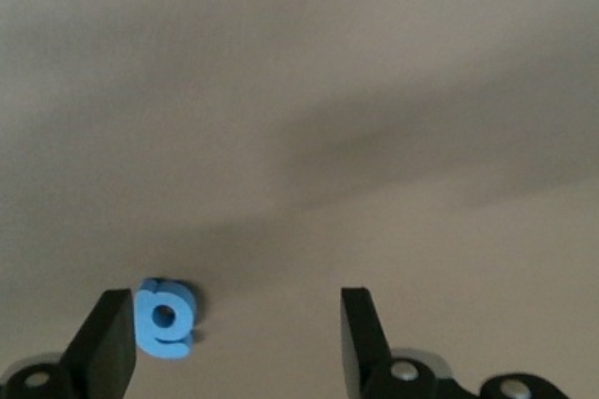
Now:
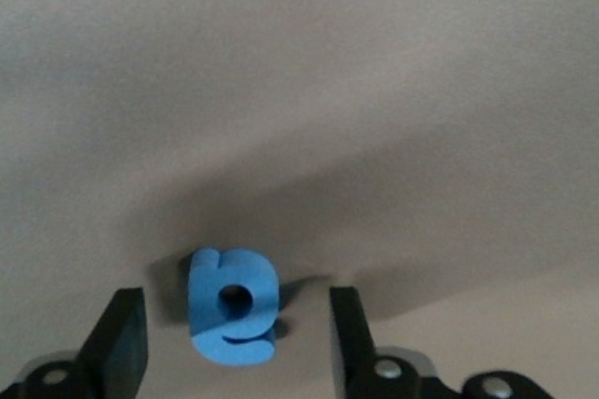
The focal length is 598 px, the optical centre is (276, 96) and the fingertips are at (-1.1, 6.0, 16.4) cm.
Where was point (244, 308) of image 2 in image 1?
[171, 321]
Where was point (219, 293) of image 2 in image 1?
[153, 310]
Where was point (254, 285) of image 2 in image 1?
[178, 306]
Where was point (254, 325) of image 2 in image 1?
[176, 332]
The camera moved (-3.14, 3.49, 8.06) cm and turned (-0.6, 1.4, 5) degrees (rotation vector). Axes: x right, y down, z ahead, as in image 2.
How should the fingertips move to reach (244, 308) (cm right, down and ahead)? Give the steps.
Same point in image 1: (171, 321)
Lens distortion: small
With the camera's turn undone = (171, 321) rotated by (0.6, -1.4, -5) degrees = (176, 324)
Shift in x = 176 - 244 = -68 px
Pixels from centre = 176 - 276 = -100 px
Depth = (focal length * move right - pixels from centre * move ahead) / shift = (598 * (-3.14) - (-100) * 8.06) / (-68) = (-1877.72 - (-806)) / (-68) = -1071.72 / (-68) = 15.8 cm
Right of the camera = (x - centre x) * depth / focal length = (244 - 276) * 15.8 / 598 = -0.8 cm
Down from the camera = (y - centre y) * depth / focal length = (308 - 96) * 15.8 / 598 = 5.6 cm
From the fingertips = (right, down, depth) - fingertips = (-0.8, 5.6, 15.8) - (-1.1, 6.0, 16.4) = (0.3, -0.4, -0.6) cm
Is that point where the fingertips would close? yes
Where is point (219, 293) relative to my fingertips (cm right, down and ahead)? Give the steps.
Same point in image 1: (153, 310)
Lens distortion: small
With the camera's turn undone = (153, 310) rotated by (0.6, -1.4, -5) degrees = (157, 315)
Shift in x = 157 - 219 = -62 px
Pixels from centre = 157 - 276 = -119 px
Depth = (focal length * move right - pixels from centre * move ahead) / shift = (598 * (-3.14) - (-119) * 8.06) / (-62) = (-1877.72 - (-959.14)) / (-62) = -918.58 / (-62) = 14.8 cm
Right of the camera = (x - centre x) * depth / focal length = (219 - 276) * 14.8 / 598 = -1.4 cm
Down from the camera = (y - centre y) * depth / focal length = (293 - 96) * 14.8 / 598 = 4.9 cm
From the fingertips = (right, down, depth) - fingertips = (-1.4, 4.9, 14.8) - (-1.1, 6.0, 16.4) = (-0.3, -1.1, -1.6) cm
Is that point where the fingertips would close? maybe
